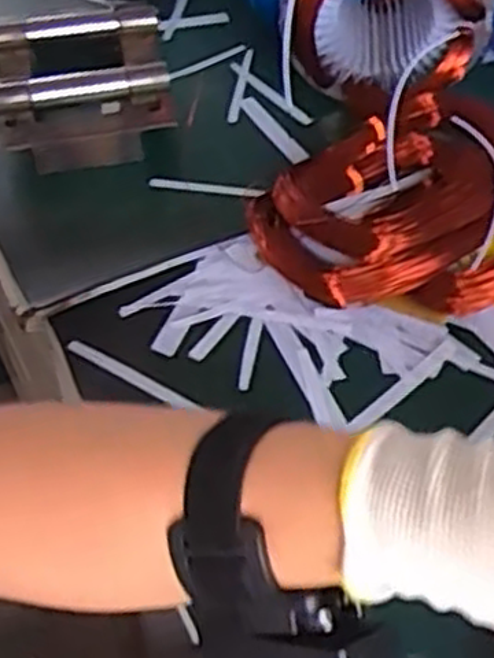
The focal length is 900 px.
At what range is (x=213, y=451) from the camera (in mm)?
303

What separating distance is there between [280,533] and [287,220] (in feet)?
1.16

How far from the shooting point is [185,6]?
0.83 meters

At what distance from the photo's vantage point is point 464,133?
23.86 inches

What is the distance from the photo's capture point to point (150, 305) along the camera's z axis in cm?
58.2

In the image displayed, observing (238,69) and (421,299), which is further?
(238,69)

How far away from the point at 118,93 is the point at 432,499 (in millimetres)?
498

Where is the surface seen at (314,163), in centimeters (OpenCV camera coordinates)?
(4.7, -11.5, 61.9)

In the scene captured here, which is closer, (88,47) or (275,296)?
(275,296)

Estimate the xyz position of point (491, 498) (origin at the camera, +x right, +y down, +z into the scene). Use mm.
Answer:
(64, 44, 243)

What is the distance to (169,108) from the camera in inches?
26.48

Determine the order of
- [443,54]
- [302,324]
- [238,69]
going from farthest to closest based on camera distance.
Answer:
[238,69] → [443,54] → [302,324]

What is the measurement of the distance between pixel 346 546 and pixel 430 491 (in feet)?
0.10

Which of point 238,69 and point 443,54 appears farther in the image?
point 238,69

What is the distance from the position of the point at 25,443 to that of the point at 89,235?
0.29 m

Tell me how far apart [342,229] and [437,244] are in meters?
0.06

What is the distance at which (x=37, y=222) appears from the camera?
0.64m

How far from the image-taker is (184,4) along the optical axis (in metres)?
0.84

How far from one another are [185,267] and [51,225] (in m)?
0.11

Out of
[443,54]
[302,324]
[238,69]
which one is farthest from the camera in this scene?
[238,69]

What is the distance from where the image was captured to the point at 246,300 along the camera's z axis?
57.9 centimetres

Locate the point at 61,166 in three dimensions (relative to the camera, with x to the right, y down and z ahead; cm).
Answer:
(-13.9, -12.2, 66.6)

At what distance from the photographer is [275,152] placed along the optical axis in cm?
68.2
